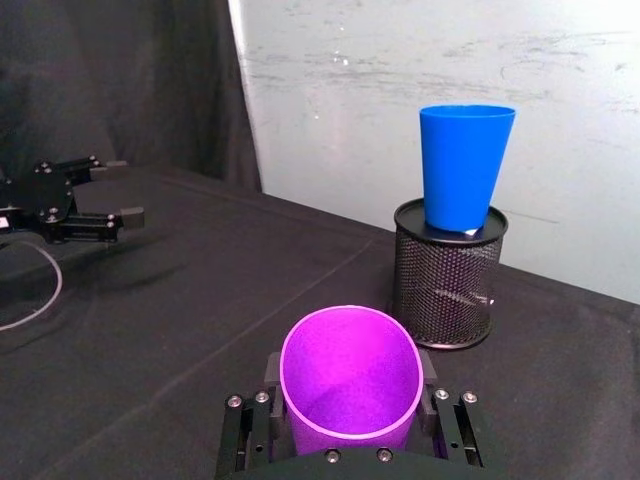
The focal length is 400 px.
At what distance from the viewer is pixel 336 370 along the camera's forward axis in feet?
0.566

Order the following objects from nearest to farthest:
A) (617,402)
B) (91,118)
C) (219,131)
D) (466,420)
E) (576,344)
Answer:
1. (466,420)
2. (617,402)
3. (576,344)
4. (91,118)
5. (219,131)

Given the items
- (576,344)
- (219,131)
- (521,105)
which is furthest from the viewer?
(219,131)

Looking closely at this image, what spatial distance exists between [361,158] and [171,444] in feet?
2.296

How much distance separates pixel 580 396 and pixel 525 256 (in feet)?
1.508

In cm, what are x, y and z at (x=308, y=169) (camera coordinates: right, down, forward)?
(-2.7, -17.6, 97.4)

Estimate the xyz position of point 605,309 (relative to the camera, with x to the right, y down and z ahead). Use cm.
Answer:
(25.8, 6.2, 35.1)

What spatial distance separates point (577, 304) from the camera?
1.177ft

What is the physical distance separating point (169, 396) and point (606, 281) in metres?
0.647

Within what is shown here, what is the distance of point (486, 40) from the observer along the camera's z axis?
23.47 inches

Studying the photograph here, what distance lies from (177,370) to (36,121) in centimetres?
66.0

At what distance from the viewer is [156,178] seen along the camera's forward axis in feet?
2.477

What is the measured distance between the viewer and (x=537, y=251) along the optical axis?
665mm

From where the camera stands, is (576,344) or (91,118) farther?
(91,118)

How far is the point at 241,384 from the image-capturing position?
28.9 centimetres

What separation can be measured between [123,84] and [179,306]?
0.608 m

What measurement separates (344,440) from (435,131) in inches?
8.03

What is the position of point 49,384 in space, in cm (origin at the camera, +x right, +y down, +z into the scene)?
(-20.5, 10.9, 29.6)

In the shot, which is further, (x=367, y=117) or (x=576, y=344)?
(x=367, y=117)

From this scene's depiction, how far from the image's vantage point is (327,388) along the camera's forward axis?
0.174m

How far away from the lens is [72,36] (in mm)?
706

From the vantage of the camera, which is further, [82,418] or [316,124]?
[316,124]

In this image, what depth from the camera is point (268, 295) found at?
1.281ft
